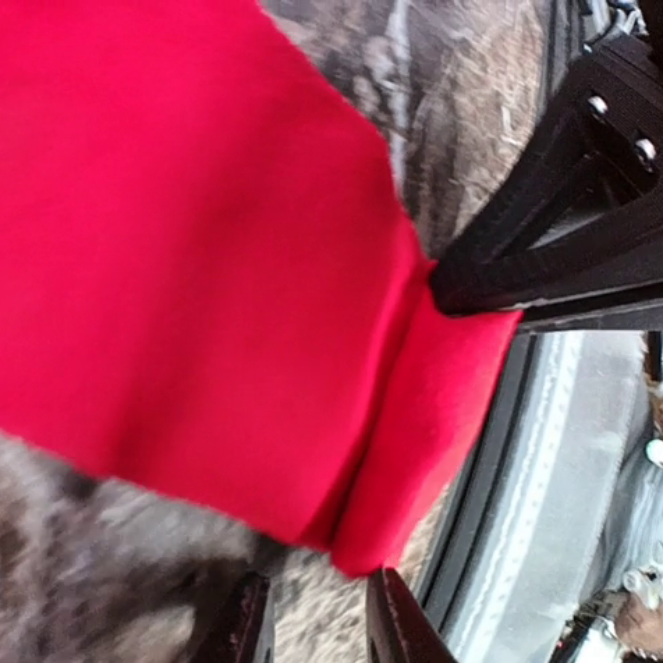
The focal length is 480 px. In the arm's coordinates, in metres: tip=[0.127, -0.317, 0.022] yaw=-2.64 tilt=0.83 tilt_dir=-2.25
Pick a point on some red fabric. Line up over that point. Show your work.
Red fabric: pixel (151, 263)
Spot straight below the gripper: (278, 562)
Gap right in the picture ≈ -0.027 m
Gap up in the picture ≈ 0.066 m
Picture right, in the arm's axes = (cos(yaw), sin(yaw)) = (cos(-2.64), sin(-2.64)) = (-0.877, -0.481)
Picture up, in the arm's axes = (-sin(yaw), cos(yaw)) = (0.481, -0.877)
Move = gap right × picture right + gap up × picture up = -0.027 × (-0.877, -0.481) + 0.066 × (0.481, -0.877) = (0.055, -0.045) m
Goal = tip + move = (0.127, -0.317) + (0.055, -0.045) = (0.182, -0.362) m
Length of the move = √(0.055² + (-0.045)²) = 0.071 m
Lined up before the move (within 0.02 m)? 0.071 ≥ 0.02, so no
